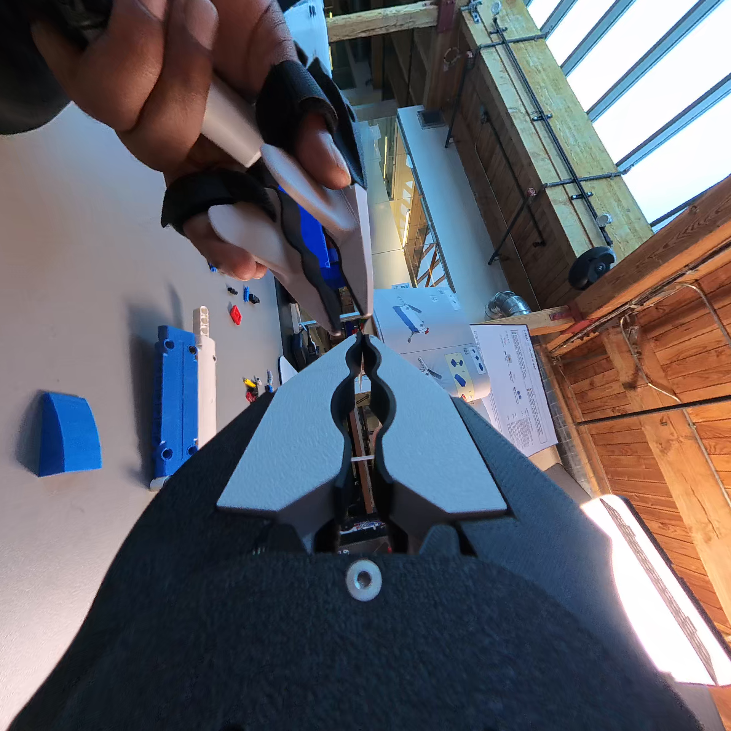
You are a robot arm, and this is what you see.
The point at [659, 86] is how far from the camera, in mm? Approx. 3220 millimeters
Am I right that the printed sheet at [514, 387] is closer to the camera than the open instruction booklet at [435, 336], or not? Return a boolean. False
Estimate the distance from the camera to the blue curved panel at [67, 433]. Answer in mm. Approx. 120 millimeters
From the camera, how far is the point at [298, 681], in mm? Approx. 40 millimeters
